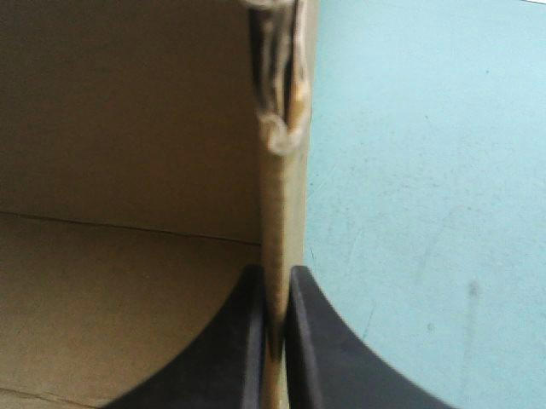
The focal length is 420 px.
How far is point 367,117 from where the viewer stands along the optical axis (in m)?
0.344

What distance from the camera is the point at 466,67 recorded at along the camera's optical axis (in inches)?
15.19

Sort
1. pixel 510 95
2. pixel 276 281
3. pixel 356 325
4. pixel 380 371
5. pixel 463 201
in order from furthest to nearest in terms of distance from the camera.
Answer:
pixel 510 95, pixel 463 201, pixel 356 325, pixel 276 281, pixel 380 371

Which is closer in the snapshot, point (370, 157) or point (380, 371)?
point (380, 371)

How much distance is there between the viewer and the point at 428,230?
27.7 centimetres

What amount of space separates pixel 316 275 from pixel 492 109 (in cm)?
21.7

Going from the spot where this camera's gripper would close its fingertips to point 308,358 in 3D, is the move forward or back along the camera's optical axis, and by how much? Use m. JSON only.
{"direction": "back", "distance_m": 0.048}

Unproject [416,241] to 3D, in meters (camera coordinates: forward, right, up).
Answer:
(0.272, 0.093, -0.037)

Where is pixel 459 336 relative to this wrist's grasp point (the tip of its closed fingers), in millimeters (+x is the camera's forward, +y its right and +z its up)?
(113, 102, -52)

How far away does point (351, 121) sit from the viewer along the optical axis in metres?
0.341

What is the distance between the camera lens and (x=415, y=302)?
9.72 inches

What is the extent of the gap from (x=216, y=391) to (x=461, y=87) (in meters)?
0.370

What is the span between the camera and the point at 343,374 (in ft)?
0.226

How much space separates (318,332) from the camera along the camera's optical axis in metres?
0.084

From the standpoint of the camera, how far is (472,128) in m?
0.337

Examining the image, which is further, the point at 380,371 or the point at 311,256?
the point at 311,256

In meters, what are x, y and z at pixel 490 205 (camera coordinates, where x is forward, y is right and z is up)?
(0.290, 0.150, -0.014)

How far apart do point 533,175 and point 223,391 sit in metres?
0.316

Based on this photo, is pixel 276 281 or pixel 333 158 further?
pixel 333 158

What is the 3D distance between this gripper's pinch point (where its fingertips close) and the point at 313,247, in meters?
0.149

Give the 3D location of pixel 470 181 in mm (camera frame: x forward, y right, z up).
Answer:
(303, 142, 2)

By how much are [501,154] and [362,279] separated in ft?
0.513

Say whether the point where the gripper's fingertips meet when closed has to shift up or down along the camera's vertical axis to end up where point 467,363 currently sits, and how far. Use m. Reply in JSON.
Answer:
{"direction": "down", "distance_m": 0.063}

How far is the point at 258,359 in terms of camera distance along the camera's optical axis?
0.075 metres

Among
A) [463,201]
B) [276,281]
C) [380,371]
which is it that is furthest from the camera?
[463,201]

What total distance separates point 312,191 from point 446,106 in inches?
5.79

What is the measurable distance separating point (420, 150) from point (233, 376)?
0.286 metres
